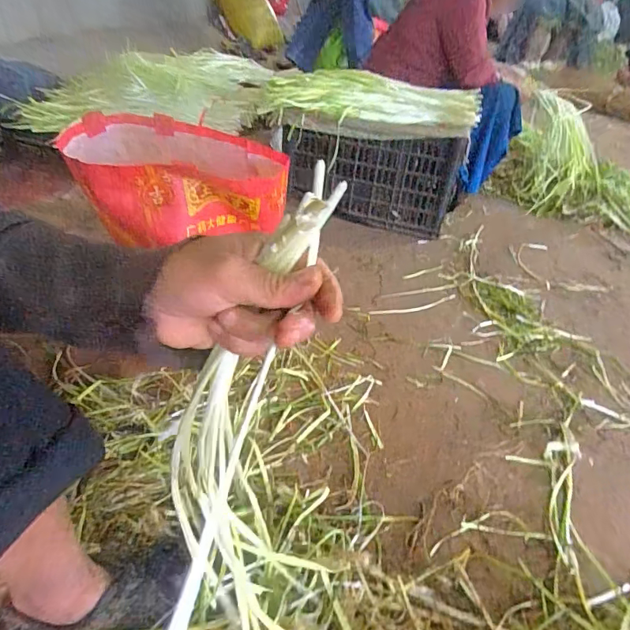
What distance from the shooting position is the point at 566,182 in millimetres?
1641

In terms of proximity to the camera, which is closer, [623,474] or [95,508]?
[95,508]

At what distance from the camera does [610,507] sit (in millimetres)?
677

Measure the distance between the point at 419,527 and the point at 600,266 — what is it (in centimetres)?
111.6

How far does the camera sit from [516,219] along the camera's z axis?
159.5cm

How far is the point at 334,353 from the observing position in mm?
884

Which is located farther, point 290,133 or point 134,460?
point 290,133

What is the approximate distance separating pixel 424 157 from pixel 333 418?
0.83 meters

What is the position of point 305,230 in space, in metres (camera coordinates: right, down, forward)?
(-0.005, -0.046, 0.240)

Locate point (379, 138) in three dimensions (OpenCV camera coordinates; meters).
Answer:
(0.178, -0.488, 1.231)

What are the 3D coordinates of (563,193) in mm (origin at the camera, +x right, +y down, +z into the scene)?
(908, -443, 1628)

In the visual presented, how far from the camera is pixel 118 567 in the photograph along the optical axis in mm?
465

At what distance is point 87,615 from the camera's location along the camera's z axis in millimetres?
436

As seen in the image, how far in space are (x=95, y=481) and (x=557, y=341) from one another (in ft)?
3.10

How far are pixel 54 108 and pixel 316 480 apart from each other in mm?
1227

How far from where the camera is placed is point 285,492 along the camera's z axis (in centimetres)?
61.7

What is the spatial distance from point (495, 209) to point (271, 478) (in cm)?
139.3

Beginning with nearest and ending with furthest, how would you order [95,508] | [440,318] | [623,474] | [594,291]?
[95,508] → [623,474] → [440,318] → [594,291]

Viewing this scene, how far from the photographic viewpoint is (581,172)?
65.18 inches

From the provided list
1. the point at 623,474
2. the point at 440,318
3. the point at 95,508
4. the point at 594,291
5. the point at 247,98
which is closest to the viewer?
the point at 95,508

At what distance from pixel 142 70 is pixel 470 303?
1.19 meters

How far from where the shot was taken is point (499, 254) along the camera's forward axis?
4.305ft

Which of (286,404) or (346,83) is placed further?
(346,83)
